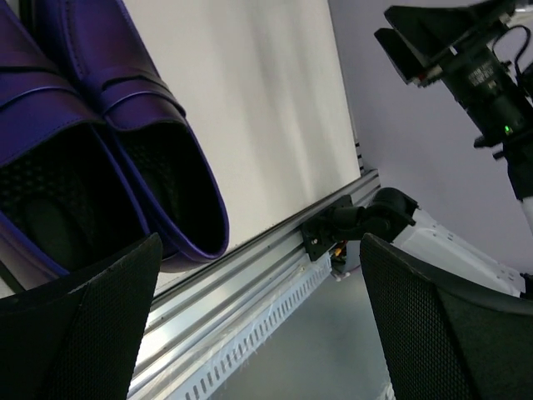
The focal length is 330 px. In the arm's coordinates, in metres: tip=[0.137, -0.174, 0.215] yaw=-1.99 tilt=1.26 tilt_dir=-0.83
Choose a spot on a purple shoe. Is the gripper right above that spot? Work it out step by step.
Purple shoe: pixel (89, 37)
Where the gripper would land: (93, 250)
Error right in the image ≈ -0.027 m
Error up in the image ≈ 0.157 m
Image right, in the arm's axes = (cos(yaw), sin(yaw)) = (cos(-1.99), sin(-1.99)) = (-0.407, -0.913)
Image up, in the arm's axes = (-sin(yaw), cos(yaw)) = (0.913, -0.407)
Move = error right × image right + error up × image up = -0.027 × (-0.407, -0.913) + 0.157 × (0.913, -0.407) = (0.154, -0.039) m
New position = tip + move = (0.137, -0.174) + (0.154, -0.039) = (0.291, -0.213) m
Distance to move = √(0.154² + (-0.039)²) = 0.159 m
Lined up (within 0.02 m)? 0.159 ≥ 0.02, so no
